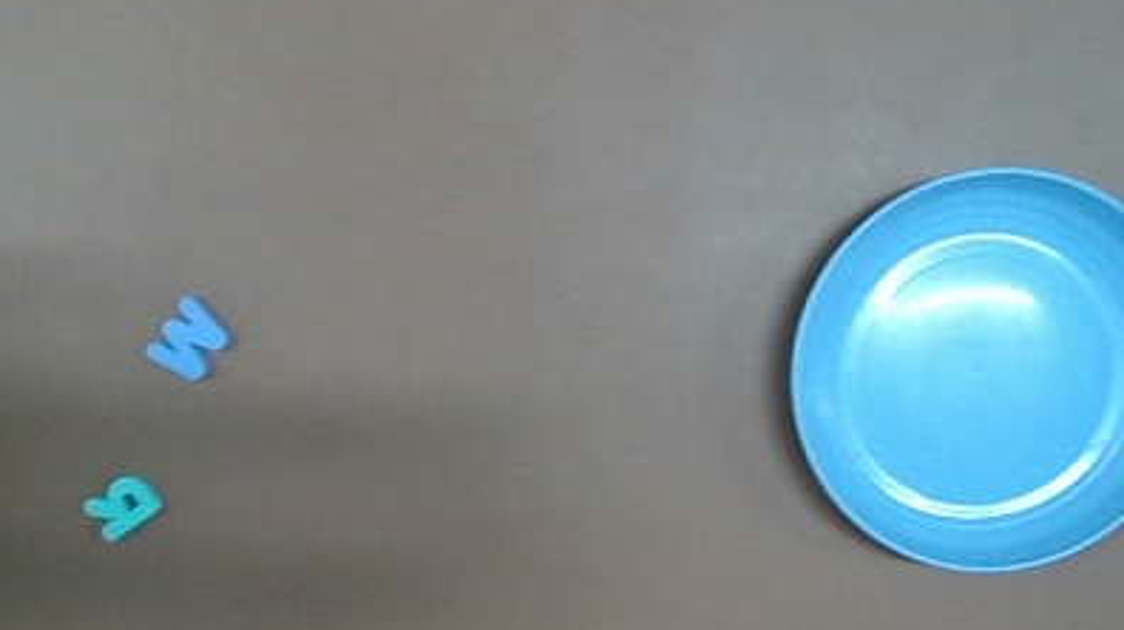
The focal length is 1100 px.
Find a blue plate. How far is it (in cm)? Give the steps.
Location: (997, 353)
Opposite edges: (997, 171), (997, 568)
Size in the image = 568 - 171 = 397 px
Real size: about 19.6 cm
Depth = focal length * real size / size in the image = 1100 * 19.6 / 397 = 54.3 cm
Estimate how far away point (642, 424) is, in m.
0.57
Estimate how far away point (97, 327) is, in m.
0.57
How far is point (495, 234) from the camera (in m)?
0.56
